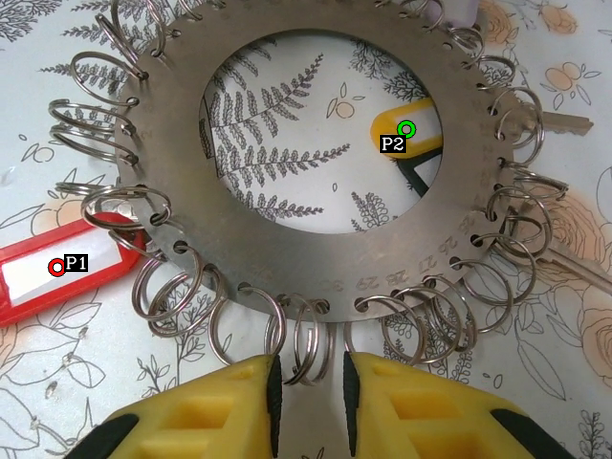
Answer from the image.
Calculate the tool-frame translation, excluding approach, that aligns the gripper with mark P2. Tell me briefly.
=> Approximately 0.036 m right and 0.046 m up.
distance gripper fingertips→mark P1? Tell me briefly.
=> Roughly 0.078 m.
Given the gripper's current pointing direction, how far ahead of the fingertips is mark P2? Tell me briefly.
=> 0.073 m from the fingertips.
